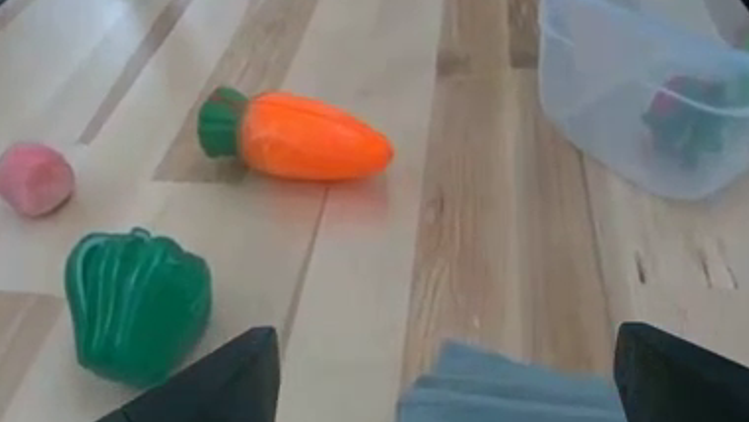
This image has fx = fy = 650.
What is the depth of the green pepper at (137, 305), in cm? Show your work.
Actual size: about 5.5 cm
Opposite edges: (137, 229), (137, 385)
Size in the image = 385 - 229 = 156 px
Depth = focal length * actual size / size in the image = 650 * 5.5 / 156 = 22.9 cm
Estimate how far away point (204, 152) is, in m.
0.328
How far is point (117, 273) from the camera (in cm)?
22.0
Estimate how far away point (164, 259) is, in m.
0.226
